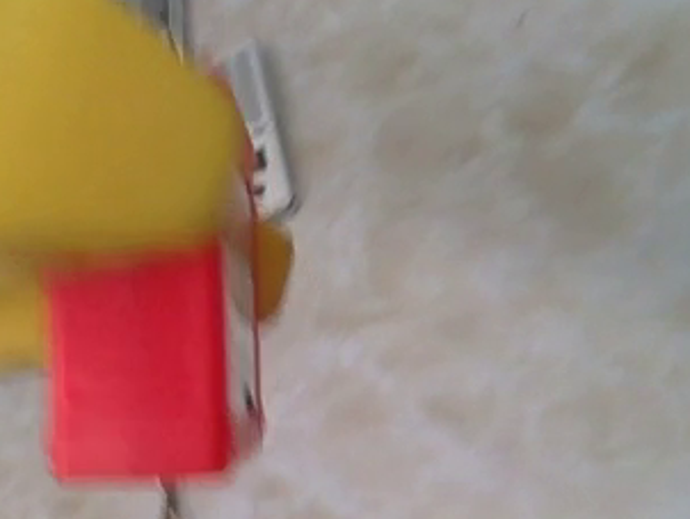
- Figure out the depth difference between the spot at <503, 357> and the closer spot at <115, 172>
- 323 mm
- Compared with the spot at <85, 321>, is the spot at <254, 476> farther from the camera? (yes/no)
- Yes
- Depth to the spot at <318, 58>, please.
- 611 mm
- Let me know the depth of the spot at <416, 485>.
- 381 mm
- How far do you reckon the spot at <318, 58> is from the spot at <115, 172>?
- 541 mm
- Say the depth of the spot at <476, 510>.
- 363 mm
